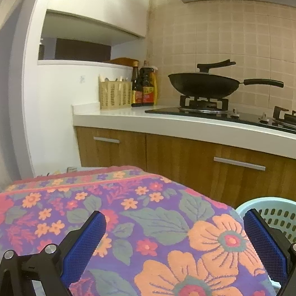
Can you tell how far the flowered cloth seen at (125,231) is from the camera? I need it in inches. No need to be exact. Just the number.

9

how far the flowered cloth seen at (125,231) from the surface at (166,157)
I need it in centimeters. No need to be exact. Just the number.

34

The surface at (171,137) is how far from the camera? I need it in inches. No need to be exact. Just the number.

20

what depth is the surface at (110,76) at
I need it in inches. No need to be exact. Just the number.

35

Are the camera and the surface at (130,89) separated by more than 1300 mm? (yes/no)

No.

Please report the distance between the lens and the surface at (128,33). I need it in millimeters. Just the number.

966

